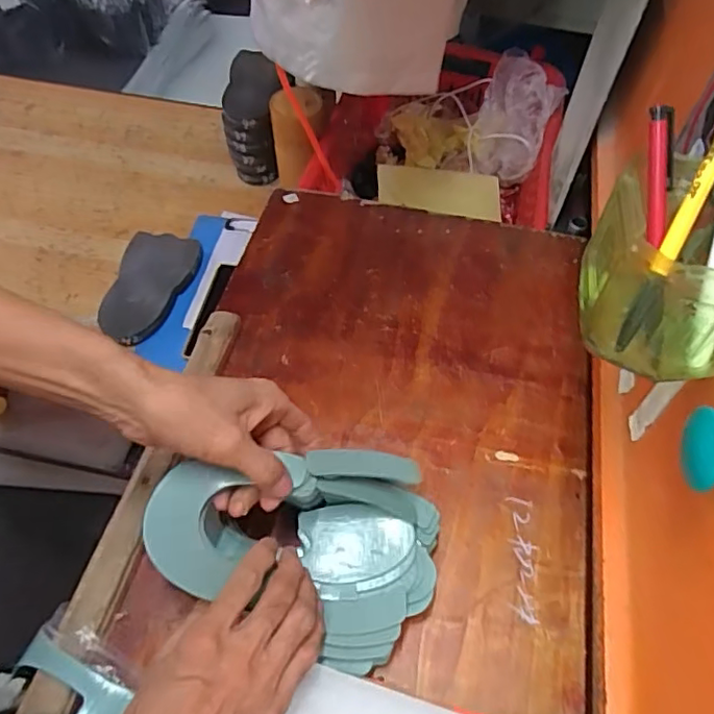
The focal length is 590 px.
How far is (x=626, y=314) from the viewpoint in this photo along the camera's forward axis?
30.0 cm

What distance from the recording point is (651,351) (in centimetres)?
29.7

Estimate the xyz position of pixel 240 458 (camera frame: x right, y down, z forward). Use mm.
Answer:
(-74, 62, 391)

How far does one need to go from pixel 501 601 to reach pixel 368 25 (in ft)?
1.577

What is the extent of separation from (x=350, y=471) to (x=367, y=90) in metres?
0.326

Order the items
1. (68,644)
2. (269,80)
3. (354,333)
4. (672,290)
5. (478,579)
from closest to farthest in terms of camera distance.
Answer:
1. (672,290)
2. (68,644)
3. (478,579)
4. (354,333)
5. (269,80)

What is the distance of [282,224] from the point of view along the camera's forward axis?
71.0cm

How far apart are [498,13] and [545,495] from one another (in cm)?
120.2

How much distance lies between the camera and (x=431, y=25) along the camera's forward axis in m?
0.474

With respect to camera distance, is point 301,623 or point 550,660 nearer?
point 301,623

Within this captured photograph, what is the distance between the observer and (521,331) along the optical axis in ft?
2.060

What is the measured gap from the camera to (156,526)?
402 millimetres

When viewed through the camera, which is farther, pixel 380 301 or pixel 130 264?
pixel 130 264

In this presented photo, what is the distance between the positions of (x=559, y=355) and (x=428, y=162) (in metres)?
0.500

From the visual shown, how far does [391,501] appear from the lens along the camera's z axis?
0.484m

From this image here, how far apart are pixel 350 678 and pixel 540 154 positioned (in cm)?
73.2

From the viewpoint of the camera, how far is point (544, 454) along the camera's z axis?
562 millimetres

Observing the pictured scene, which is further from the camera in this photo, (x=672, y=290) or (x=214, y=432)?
(x=214, y=432)

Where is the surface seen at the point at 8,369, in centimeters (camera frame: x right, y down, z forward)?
(-22.0, 0.6, 38.5)

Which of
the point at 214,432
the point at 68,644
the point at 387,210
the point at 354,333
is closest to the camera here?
the point at 214,432

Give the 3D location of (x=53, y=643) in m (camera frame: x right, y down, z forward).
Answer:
(-0.217, 0.202, 0.461)

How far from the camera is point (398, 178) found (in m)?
0.958

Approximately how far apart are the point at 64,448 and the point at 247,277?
0.860 metres
